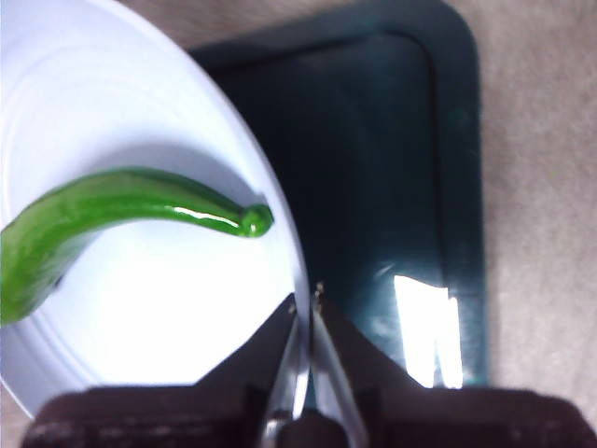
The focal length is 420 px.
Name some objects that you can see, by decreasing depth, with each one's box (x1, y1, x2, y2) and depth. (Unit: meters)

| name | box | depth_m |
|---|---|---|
| green chili pepper | [0, 168, 273, 325] | 0.163 |
| dark green tray | [191, 0, 487, 385] | 0.149 |

